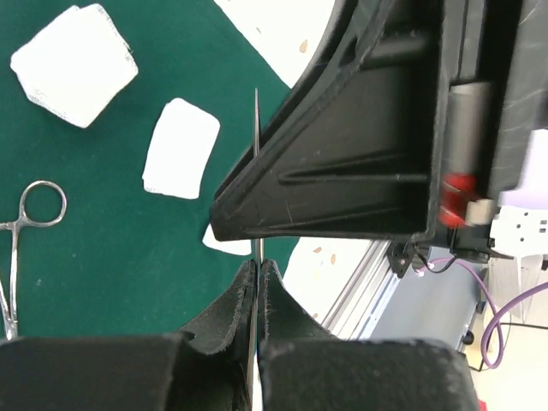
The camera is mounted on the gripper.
| the point at (517, 153) ↔ the point at (91, 119) distance (centimeters) | 21.6 |
| the point at (289, 283) ↔ the point at (322, 163) distance (centimeters) | 28.2 |
| the point at (14, 151) ↔ the point at (288, 320) distance (centimeters) | 19.8 |
| depth to the point at (14, 151) (centimeters) | 19.0 |
